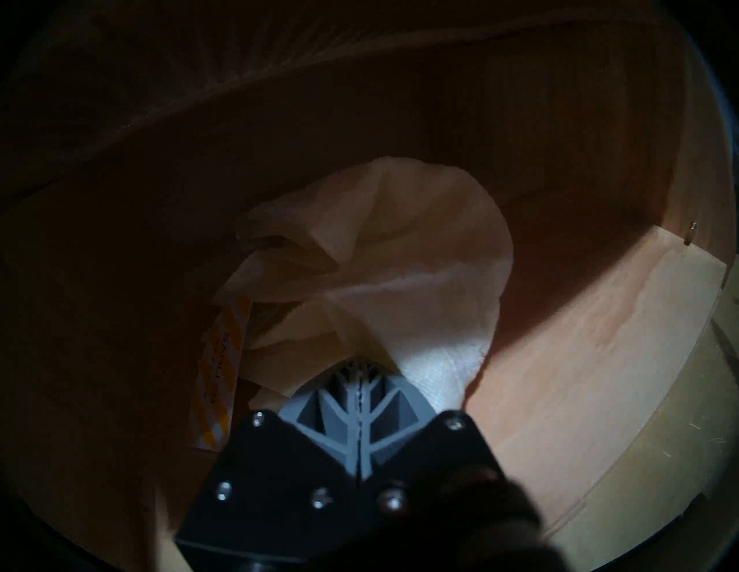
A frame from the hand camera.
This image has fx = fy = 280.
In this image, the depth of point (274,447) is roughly 2.7 in.
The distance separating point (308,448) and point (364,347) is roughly 2.4 in.
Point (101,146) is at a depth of 5.6 in.
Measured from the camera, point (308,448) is 2.6 in away.
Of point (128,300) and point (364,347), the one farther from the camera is point (128,300).
